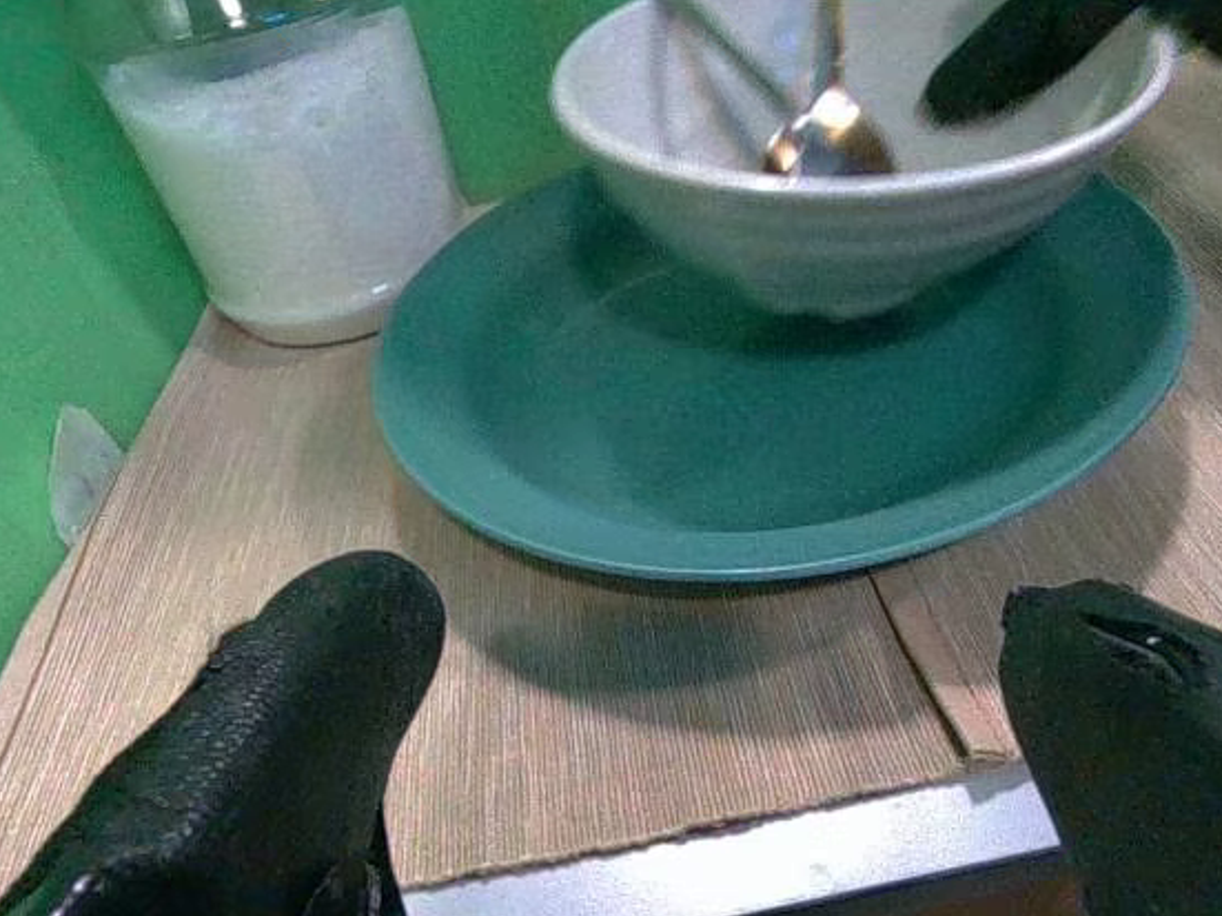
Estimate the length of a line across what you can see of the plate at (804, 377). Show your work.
Actual size: about 20.6 cm
Opposite edges: (375, 374), (1176, 381)
Size in pixels = sqrt((1176 - 375)^2 + (381 - 374)^2) = 801 px
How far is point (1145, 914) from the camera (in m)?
0.073
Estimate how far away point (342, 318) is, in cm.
33.8
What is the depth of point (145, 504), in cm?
28.8
